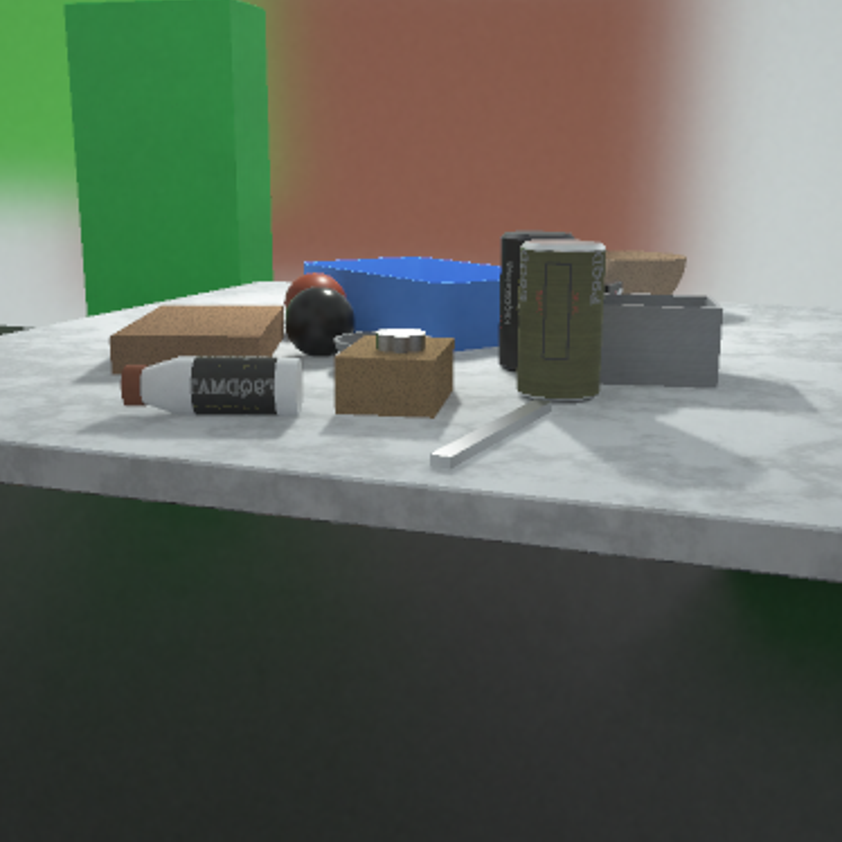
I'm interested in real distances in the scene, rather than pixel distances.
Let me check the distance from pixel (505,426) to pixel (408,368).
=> About 9 cm
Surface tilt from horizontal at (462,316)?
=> About 90 deg
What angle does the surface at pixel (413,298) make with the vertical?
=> About 0 deg
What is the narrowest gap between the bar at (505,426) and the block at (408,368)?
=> About 5 cm
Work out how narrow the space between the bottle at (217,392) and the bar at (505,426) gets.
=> About 13 cm
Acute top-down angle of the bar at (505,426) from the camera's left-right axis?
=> About 62 deg
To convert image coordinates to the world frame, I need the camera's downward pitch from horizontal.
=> About 14 deg
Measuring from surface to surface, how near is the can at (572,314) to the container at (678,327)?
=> About 2 cm
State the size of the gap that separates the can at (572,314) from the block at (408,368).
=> About 5 cm
